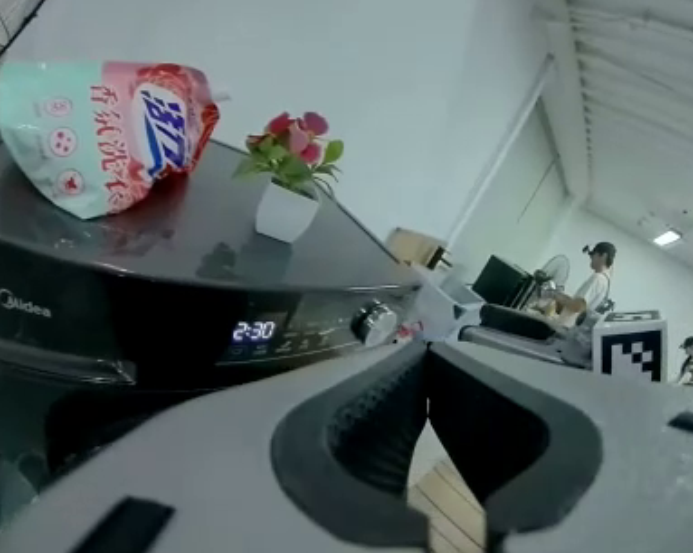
1. Assess if the dial near (371, 322) is at a larger distance from the camera than the spot at (426, 328). Answer yes or no.
no
2. What's the camera's distance to the spot at (458, 96) (millimeters)? Use a full sentence.
The distance from the camera to the spot at (458, 96) is 1145 mm.
3. The spot at (509, 219): how much farther than the spot at (319, 102) (millimeters)? Use a full sentence.
Taking the spot at (319, 102) as the reference, the spot at (509, 219) is farther away by 1868 mm.
4. Let me know the depth of the spot at (607, 107). In millimeters, please. Use a full sentence.
In camera coordinates, the spot at (607, 107) has a depth of 1470 mm.
